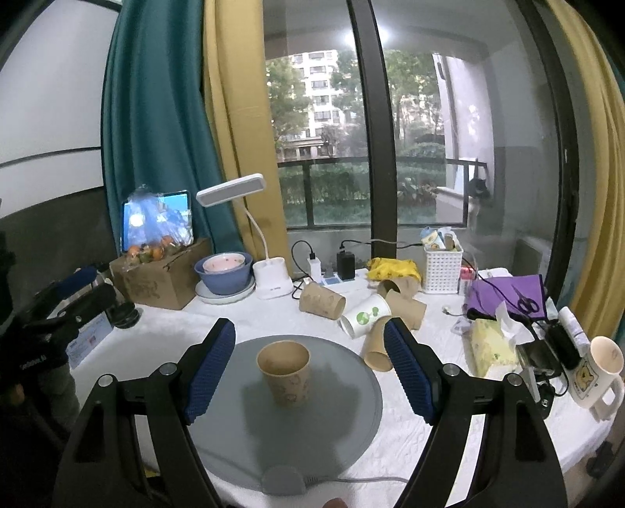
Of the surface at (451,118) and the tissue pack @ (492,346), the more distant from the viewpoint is the surface at (451,118).
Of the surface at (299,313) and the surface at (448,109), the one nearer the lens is the surface at (299,313).
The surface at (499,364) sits two hundred forty-three millimetres from the camera.
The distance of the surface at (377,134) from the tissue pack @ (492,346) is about five hundred sixty-eight millimetres.
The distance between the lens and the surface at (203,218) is six hundred eighty-six millimetres.
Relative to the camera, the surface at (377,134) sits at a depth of five hundred seventy-three millimetres.
